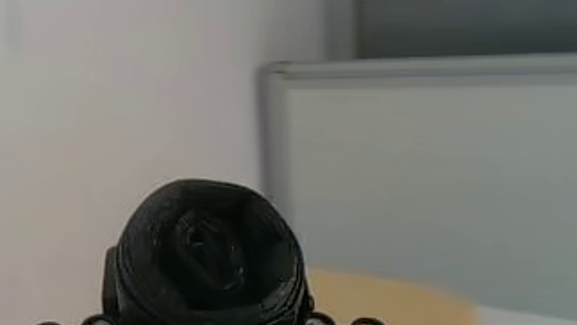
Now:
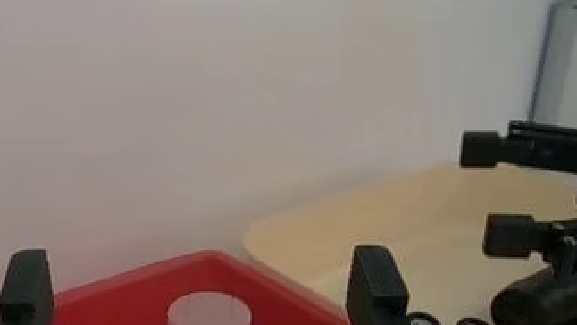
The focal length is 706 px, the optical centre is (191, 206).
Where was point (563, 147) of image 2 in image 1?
moved
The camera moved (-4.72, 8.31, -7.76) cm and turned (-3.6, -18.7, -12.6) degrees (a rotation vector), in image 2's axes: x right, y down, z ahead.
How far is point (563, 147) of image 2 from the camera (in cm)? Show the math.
Same point in image 1: it moved, so can't triangulate
Depth ≈ 38.9 cm
